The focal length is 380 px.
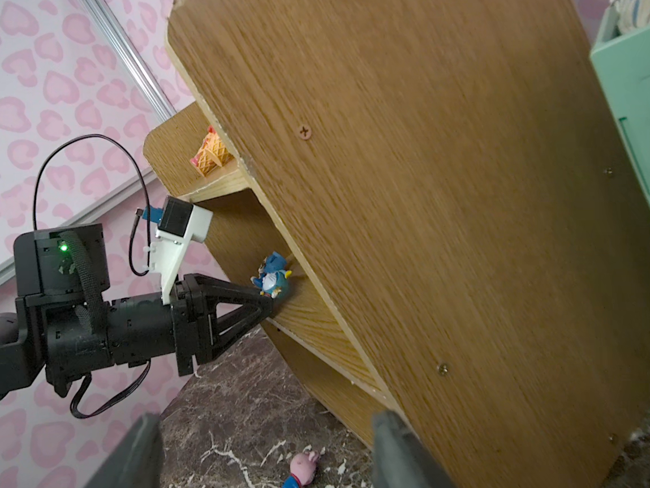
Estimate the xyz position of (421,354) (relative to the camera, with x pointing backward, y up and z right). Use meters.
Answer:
(-0.217, -0.054, 0.049)

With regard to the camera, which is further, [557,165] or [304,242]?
[557,165]

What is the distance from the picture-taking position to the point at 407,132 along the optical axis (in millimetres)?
213

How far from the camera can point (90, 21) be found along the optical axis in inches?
31.03

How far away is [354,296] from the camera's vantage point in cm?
19.4

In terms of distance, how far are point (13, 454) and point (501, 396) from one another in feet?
2.553

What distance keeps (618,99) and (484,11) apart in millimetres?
92

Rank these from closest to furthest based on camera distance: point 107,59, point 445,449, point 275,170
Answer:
point 275,170
point 445,449
point 107,59

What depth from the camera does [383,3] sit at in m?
0.205

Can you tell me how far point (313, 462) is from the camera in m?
0.445

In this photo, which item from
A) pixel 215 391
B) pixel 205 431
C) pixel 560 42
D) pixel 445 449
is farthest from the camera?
pixel 215 391

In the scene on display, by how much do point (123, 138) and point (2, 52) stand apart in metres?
0.275

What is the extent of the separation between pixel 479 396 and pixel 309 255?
0.132 m

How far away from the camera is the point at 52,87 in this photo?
71.4cm

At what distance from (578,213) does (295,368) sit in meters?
0.369

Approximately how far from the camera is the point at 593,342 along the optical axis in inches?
11.83

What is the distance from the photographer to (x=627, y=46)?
184 mm

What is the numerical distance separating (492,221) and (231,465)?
471 mm

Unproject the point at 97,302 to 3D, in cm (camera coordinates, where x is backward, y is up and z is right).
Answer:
(-30.8, -4.8, -20.0)

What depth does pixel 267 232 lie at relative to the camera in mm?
501

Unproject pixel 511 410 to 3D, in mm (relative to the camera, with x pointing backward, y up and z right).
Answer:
(-254, -91, 107)

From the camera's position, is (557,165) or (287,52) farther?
(557,165)

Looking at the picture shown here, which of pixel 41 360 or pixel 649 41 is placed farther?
pixel 41 360
